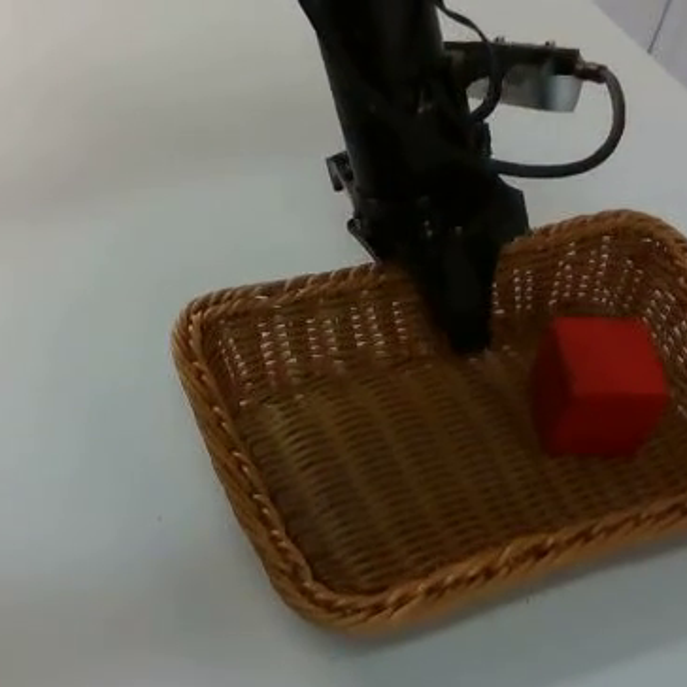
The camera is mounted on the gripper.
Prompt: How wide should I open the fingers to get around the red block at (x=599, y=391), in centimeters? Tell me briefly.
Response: Measured across, the red block at (x=599, y=391) comes to 6.9 cm.

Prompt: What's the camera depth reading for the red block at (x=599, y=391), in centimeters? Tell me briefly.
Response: The distance between the lens and the red block at (x=599, y=391) is 54.9 cm.

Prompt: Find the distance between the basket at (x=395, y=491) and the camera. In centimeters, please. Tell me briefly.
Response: The basket at (x=395, y=491) appears at a camera distance of 56.7 cm.

